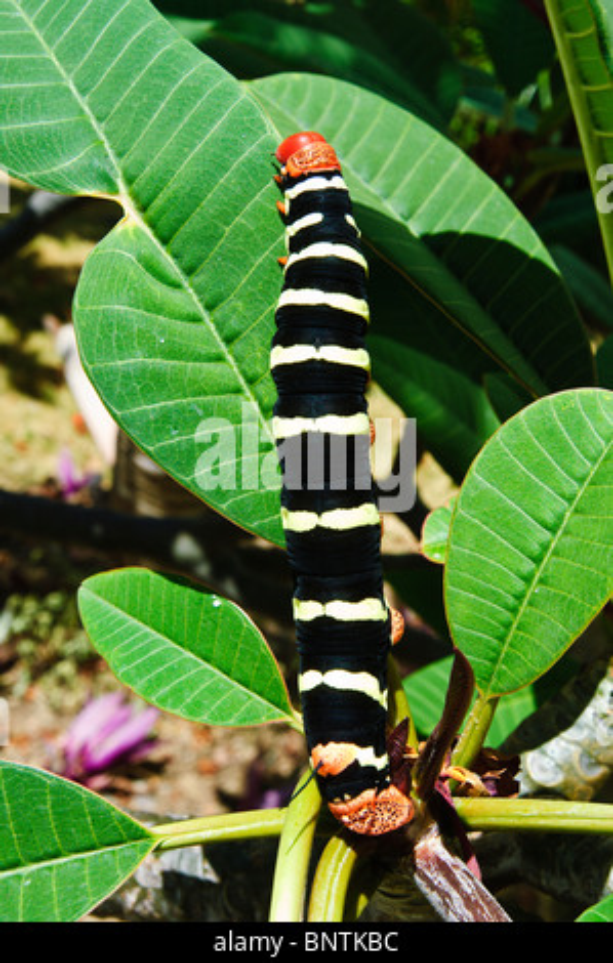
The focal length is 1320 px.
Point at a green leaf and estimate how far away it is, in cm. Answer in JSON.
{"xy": [439, 242], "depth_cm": 26.0}
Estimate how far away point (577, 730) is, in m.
0.256
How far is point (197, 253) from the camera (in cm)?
22.9
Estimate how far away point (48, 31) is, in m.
0.228
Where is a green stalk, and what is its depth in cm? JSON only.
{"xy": [296, 853], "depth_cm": 20.4}
